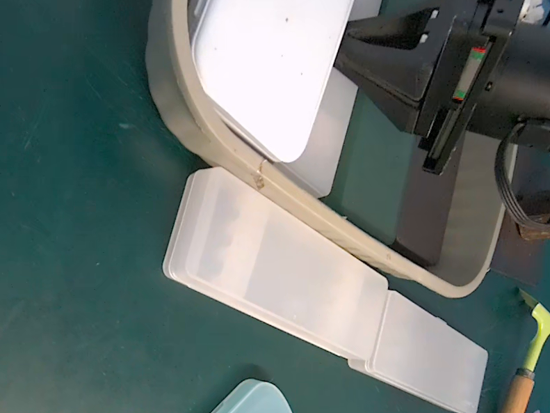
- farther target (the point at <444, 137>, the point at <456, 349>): the point at <456, 349>
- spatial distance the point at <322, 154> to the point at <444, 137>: 7.5 centimeters
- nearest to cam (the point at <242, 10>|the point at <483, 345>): the point at <242, 10>
